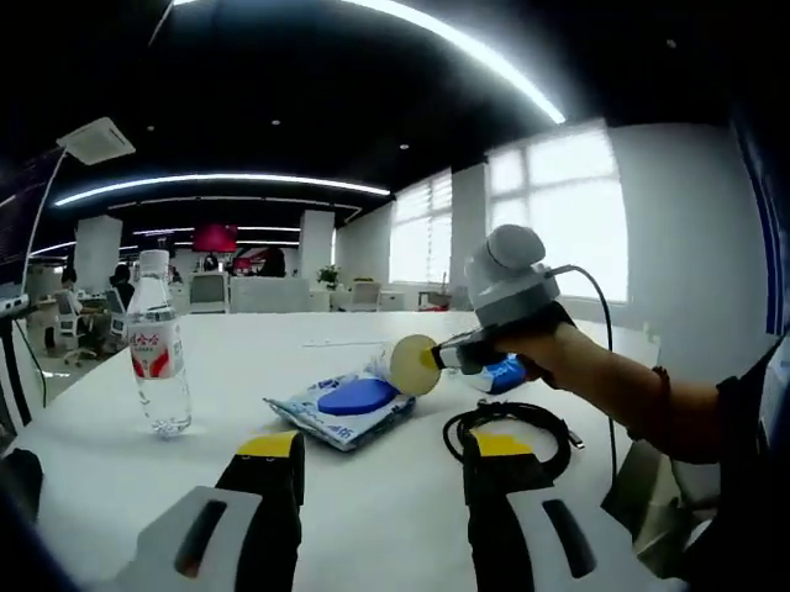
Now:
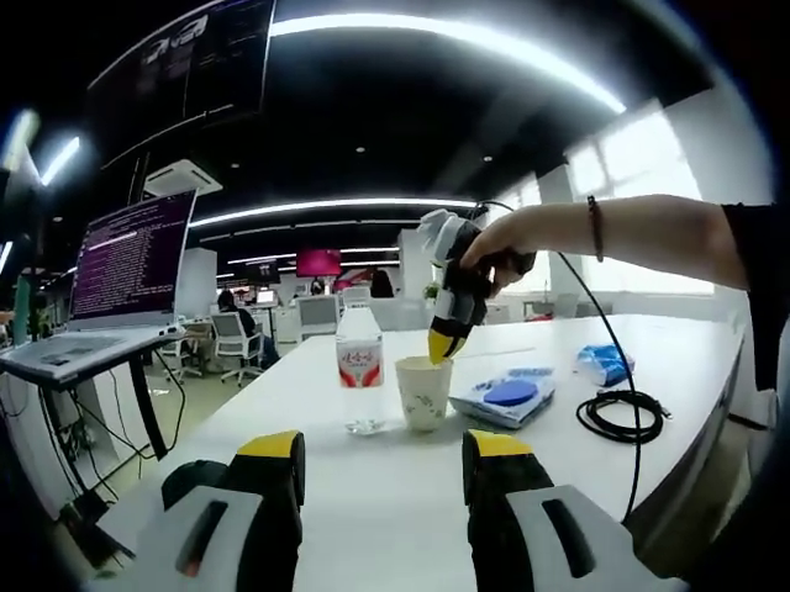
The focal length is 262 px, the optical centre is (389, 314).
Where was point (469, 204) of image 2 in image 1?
[378, 190]
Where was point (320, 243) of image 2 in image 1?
[224, 218]
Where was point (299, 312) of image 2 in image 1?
[189, 289]
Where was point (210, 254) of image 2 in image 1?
[115, 223]
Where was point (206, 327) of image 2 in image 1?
[101, 303]
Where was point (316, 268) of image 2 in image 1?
[213, 243]
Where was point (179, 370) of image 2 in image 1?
[76, 351]
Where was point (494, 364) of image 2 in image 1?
[359, 355]
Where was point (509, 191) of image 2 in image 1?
[420, 183]
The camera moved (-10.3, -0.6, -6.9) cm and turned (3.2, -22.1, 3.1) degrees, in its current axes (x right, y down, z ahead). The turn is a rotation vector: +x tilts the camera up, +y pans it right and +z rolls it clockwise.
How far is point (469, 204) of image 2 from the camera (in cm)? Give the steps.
In image 1: (378, 190)
Lens distortion: too large to triangulate
Estimated depth ≈ 446.7 cm
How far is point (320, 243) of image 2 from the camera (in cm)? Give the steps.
In image 1: (224, 218)
Lens distortion: too large to triangulate
Estimated depth ≈ 463.0 cm
